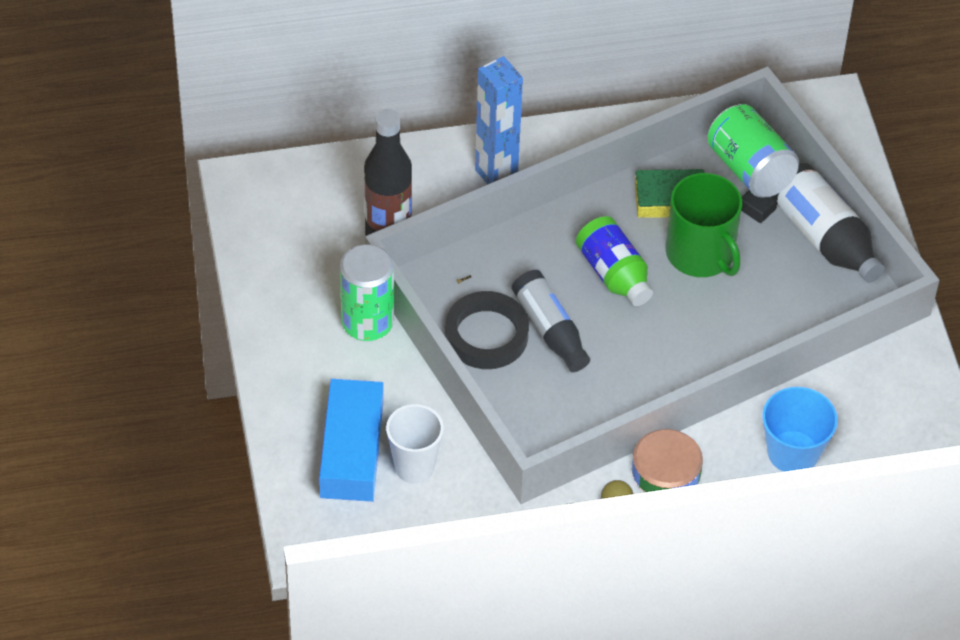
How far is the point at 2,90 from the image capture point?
487.0 centimetres

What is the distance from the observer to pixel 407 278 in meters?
3.822

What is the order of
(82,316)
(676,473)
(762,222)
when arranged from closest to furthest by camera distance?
(676,473)
(762,222)
(82,316)

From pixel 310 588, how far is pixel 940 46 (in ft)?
7.540

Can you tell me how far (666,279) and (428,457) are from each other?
44.1 cm

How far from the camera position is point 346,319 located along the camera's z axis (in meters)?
3.744

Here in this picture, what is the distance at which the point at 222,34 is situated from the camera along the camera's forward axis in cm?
387.1

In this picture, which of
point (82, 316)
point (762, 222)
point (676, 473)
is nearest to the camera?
point (676, 473)

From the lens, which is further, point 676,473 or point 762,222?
point 762,222

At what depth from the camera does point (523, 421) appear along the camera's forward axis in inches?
145.50

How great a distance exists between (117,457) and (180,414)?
11.9cm

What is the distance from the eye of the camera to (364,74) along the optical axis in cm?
398.7

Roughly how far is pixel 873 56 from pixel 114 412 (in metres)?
1.405

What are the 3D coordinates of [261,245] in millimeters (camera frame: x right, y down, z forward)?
(-281, -96, 3852)

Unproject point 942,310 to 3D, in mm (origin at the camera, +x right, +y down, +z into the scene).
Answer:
(717, -15, 4648)

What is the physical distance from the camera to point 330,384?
12.038 ft

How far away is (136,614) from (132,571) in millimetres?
73

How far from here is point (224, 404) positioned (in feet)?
14.811

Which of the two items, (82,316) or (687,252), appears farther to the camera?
(82,316)

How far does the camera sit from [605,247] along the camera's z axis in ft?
12.429

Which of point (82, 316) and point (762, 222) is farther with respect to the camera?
point (82, 316)

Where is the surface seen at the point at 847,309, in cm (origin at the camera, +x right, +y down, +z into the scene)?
(46.7, -1.3, 380.9)

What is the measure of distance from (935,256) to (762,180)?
0.984m
